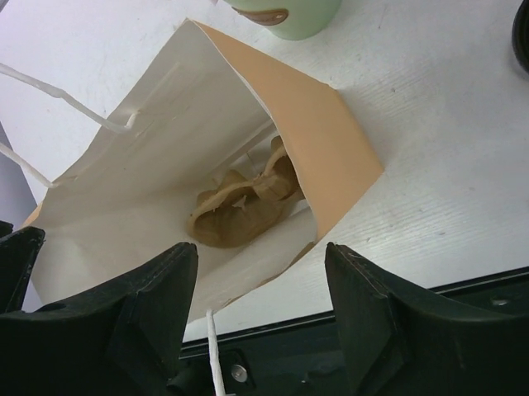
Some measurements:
fingertips to the tan paper bag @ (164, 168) along approach axis (m): 0.134
the tan paper bag lateral offset from the gripper axis (m): 0.089 left
the green cup lateral position vs fingertips (m): 0.033 right
depth of the green cup (m): 0.323
